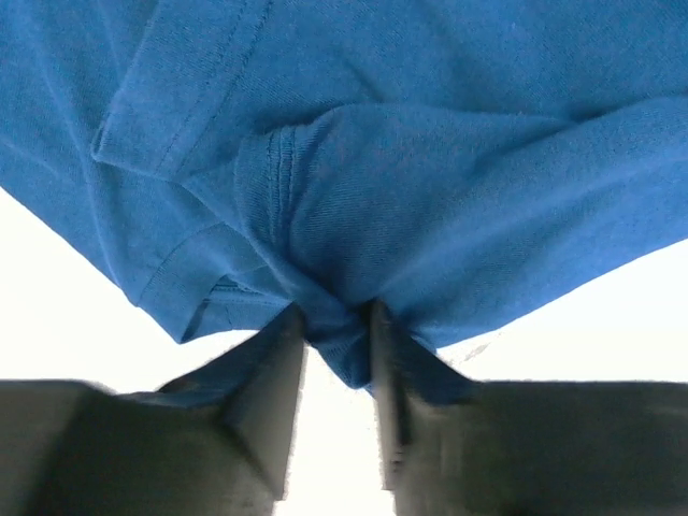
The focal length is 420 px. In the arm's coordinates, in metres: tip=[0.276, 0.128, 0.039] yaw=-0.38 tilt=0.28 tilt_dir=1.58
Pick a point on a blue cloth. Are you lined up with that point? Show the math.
Blue cloth: pixel (455, 161)
Going straight down, the gripper lands at: (337, 308)
Offset right in the image ≈ 0.034 m
Offset up in the image ≈ 0.053 m
Image right, in the arm's axes = (cos(yaw), sin(yaw)) = (cos(-0.38), sin(-0.38)) = (0.929, -0.371)
Image up, in the arm's axes = (-sin(yaw), cos(yaw)) = (0.371, 0.929)
Move = offset right · image right + offset up · image up = 0.034 · (0.929, -0.371) + 0.053 · (0.371, 0.929) = (0.051, 0.037) m
New position = tip + move = (0.276, 0.128) + (0.051, 0.037) = (0.327, 0.165) m
Length of the move = √(0.051² + 0.037²) = 0.063 m
Lined up (within 0.02 m)? 0.063 ≥ 0.02, so no
